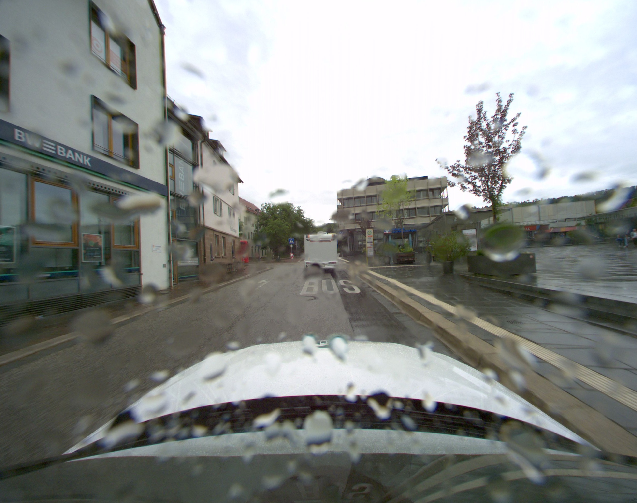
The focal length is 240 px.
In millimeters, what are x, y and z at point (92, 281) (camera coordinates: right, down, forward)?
(-7147, 949, 7404)

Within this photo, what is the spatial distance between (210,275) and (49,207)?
8.84 metres

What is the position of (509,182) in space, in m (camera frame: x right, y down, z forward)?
(7.16, -2.56, 9.13)

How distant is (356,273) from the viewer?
14.6 meters

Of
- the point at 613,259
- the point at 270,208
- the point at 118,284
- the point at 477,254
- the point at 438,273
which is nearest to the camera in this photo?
the point at 118,284

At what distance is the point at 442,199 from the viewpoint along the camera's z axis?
47.0 meters

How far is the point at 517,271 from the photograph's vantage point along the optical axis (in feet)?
27.3

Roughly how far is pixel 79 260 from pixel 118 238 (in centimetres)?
193

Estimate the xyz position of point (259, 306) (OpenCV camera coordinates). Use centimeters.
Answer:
(-176, 156, 666)

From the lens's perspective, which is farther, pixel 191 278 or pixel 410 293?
pixel 191 278

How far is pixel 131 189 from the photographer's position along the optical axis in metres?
8.90

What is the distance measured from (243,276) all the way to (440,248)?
35.7ft

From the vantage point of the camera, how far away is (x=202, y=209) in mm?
14365

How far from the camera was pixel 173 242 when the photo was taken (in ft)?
38.3

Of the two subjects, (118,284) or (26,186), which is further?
(118,284)

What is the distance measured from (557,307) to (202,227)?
15645 millimetres

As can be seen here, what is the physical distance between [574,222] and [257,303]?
111 m

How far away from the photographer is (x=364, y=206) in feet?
166

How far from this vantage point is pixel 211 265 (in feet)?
50.3

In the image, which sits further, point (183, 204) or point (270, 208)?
point (270, 208)

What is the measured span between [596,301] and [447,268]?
5472mm

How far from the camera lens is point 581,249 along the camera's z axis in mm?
22459

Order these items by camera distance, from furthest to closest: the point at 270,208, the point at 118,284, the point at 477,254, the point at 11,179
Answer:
1. the point at 270,208
2. the point at 477,254
3. the point at 118,284
4. the point at 11,179
